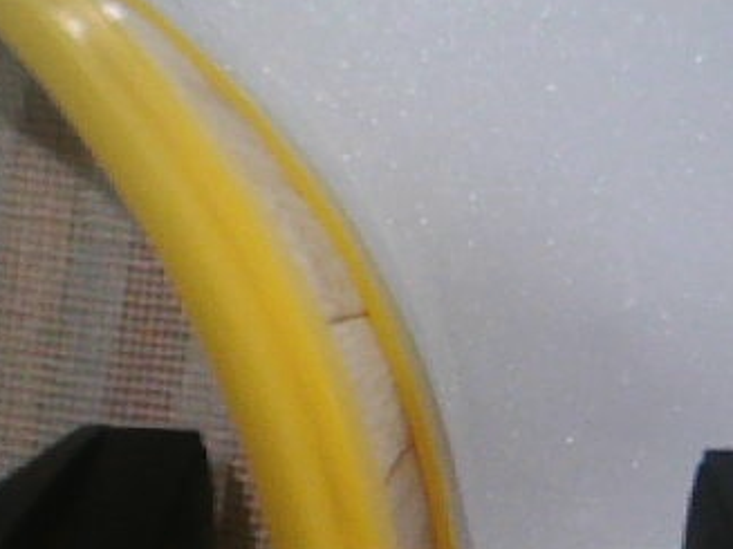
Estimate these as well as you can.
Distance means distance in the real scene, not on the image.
What's the as-the-crow-flies distance from the spot at (x=480, y=538) to the spot at (x=469, y=128)?
Straight line: 5.9 centimeters.
Can you tell me whether the spot at (x=335, y=160) or the spot at (x=16, y=534) is closer to the camera?
The spot at (x=16, y=534), by the look of it.
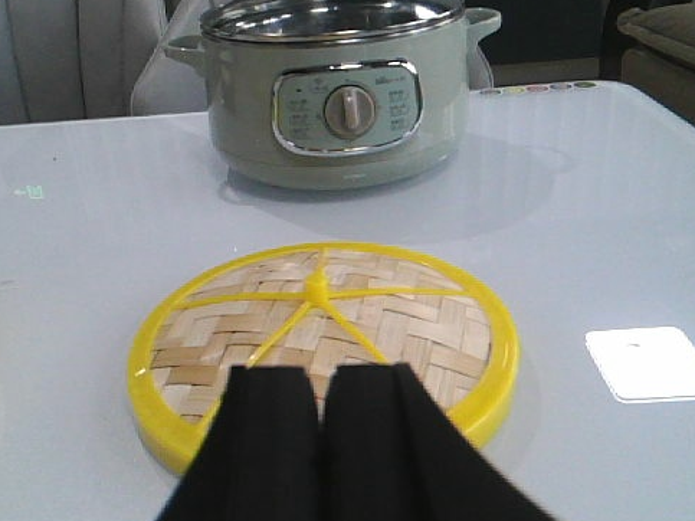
What's the as-the-crow-flies distance from the spot at (x=219, y=380) to the spot at (x=459, y=501)?
Straight line: 29.8 centimeters.
Can you tell me whether the spot at (x=651, y=344) or the spot at (x=219, y=380) is closer to the camera?
The spot at (x=219, y=380), by the look of it.
